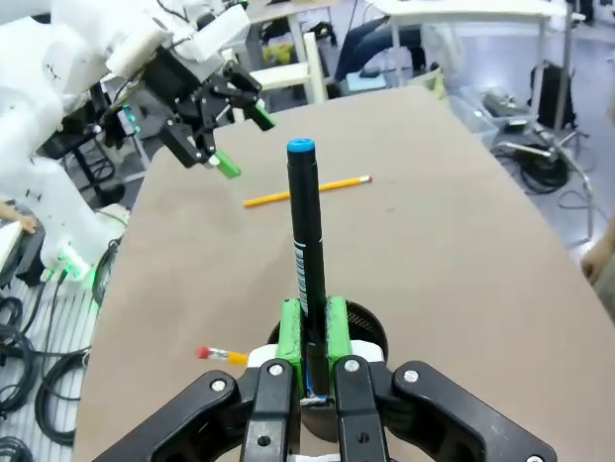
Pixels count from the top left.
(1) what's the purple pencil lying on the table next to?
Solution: it's yellow, not purple, and it's near the black marker
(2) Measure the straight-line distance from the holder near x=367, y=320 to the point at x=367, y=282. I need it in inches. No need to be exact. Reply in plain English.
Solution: That's roughly 5 in.
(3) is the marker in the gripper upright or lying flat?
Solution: upright
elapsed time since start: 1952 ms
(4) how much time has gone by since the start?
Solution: 1952 ms have gone by since the start.
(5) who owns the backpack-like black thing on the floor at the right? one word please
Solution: unknown
